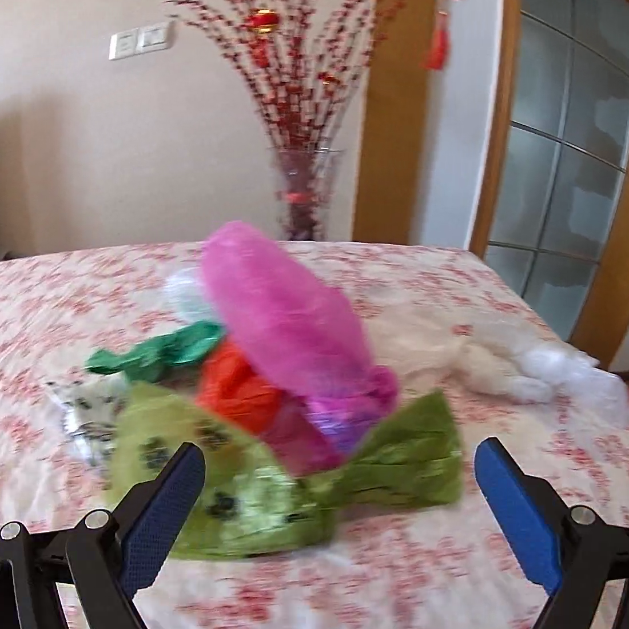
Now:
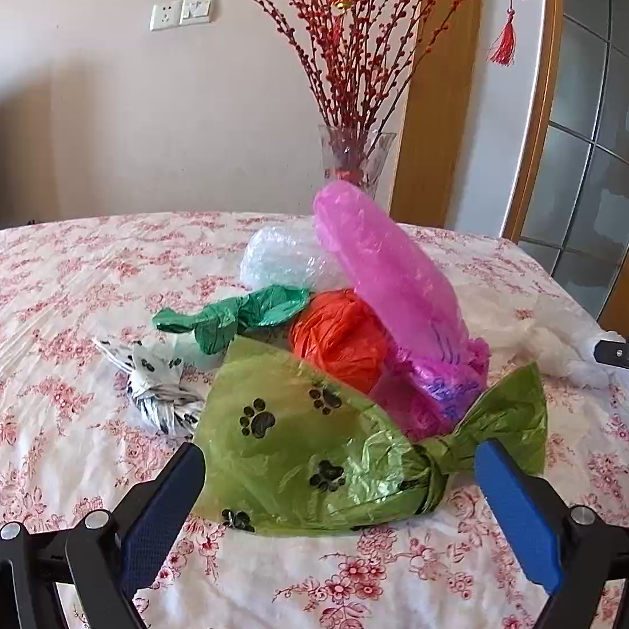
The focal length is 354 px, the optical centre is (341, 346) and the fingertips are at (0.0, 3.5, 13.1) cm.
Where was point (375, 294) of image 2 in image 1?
[252, 335]
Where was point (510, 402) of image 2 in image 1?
[412, 432]
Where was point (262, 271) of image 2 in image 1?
[185, 310]
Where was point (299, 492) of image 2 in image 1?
[197, 520]
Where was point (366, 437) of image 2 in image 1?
[253, 472]
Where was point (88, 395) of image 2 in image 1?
[40, 431]
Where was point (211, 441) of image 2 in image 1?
[122, 474]
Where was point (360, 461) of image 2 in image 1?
[248, 494]
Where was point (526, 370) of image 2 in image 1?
[431, 398]
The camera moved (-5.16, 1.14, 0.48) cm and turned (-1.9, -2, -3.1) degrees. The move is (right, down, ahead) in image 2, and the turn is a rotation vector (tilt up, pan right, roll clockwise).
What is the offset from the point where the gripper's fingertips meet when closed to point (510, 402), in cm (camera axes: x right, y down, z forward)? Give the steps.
In image 1: (412, 432)
Lens distortion: too large to triangulate
Depth ≈ 17.7 cm
Right of the camera ≈ 9.3 cm
Down from the camera ≈ 3.1 cm
From the fingertips = (right, down, depth) - fingertips = (9.3, 3.1, 17.7) - (0.0, 3.5, 13.1) = (9.3, -0.4, 4.6) cm
Between the fingers? no
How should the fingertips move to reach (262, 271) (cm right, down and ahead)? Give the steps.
In image 1: (185, 310)
Lens distortion: too large to triangulate
Depth ≈ 24.2 cm
Right of the camera ≈ -5.6 cm
Down from the camera ≈ -5.3 cm
From the fingertips = (right, down, depth) - fingertips = (-5.6, -5.3, 24.2) - (0.0, 3.5, 13.1) = (-5.6, -8.8, 11.1) cm
Between the fingers? no
